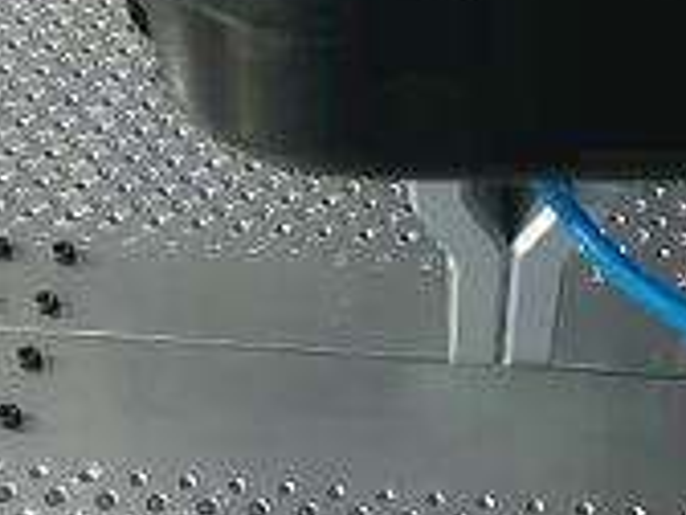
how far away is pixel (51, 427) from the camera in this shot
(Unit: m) The distance between the lens and pixel (51, 427) is 0.520 m.
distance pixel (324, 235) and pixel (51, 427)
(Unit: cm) The distance separating pixel (324, 235) and pixel (51, 427) is roughly 15.4 cm.
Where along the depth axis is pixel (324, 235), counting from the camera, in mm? The range from the camera to pixel (324, 235) is 589 mm.
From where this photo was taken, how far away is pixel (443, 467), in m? Looking through the camera, pixel (443, 467) is about 0.502 m away.
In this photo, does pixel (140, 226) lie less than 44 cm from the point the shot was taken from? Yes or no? no
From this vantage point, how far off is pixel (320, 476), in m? In this image, the depth of pixel (320, 476) is roughly 0.501 m.
